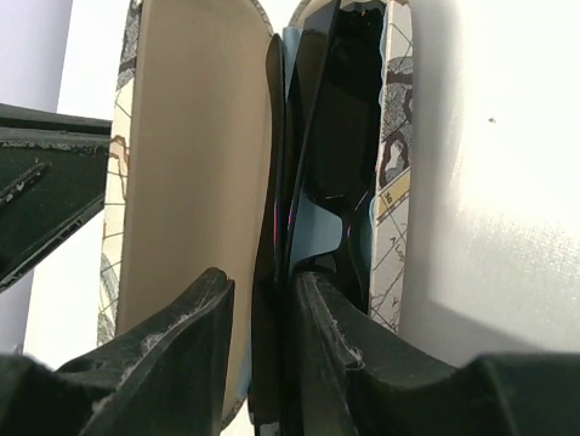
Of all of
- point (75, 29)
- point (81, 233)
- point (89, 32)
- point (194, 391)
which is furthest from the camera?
point (75, 29)

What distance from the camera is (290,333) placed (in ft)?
0.480

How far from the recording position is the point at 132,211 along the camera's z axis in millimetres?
138

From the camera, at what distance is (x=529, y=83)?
12.6cm

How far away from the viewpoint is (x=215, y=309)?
109 millimetres

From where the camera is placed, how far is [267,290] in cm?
15.4

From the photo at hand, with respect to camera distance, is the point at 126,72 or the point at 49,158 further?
the point at 49,158

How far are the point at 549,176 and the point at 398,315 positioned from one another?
0.054 m

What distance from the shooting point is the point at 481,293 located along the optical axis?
0.132 m

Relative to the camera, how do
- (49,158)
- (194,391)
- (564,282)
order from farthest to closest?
(49,158), (564,282), (194,391)

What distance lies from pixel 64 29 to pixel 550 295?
0.709 meters

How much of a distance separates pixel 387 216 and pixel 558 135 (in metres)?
0.046

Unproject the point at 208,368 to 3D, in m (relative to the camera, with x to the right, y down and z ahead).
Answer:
(-0.017, 0.031, 0.098)

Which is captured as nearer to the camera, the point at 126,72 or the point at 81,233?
the point at 126,72

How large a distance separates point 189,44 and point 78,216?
0.246 ft

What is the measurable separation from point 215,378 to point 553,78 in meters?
0.111

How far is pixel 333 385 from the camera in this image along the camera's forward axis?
0.071 metres

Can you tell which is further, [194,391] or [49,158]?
[49,158]

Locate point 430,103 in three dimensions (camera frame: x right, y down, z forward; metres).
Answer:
(0.044, -0.036, 0.150)

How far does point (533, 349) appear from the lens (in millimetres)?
119

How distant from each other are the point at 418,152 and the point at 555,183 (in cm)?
4.3

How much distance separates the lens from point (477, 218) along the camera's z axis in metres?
0.135

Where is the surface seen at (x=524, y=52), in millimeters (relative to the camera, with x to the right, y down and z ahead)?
(62, -44, 128)
